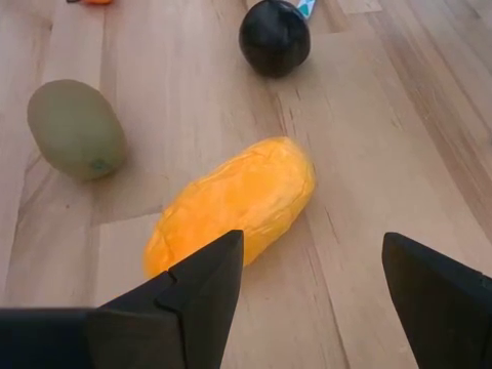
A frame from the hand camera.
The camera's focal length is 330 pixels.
Q1. Does the yellow oblong fruit @ (235, 200) have to move farther from or closer to the camera to get to the dark ball?
A1. farther

Q2. If I nudge the gripper to the left, will it move toward the yellow oblong fruit @ (235, 200)?
A2. yep

Q3. Does the dark ball show up to the right of the hand in the frame?
A3. nope

Q4. Judging by the image, which way, down or up, should the dark ball go to reach the yellow oblong fruit @ (235, 200)?
A4. down

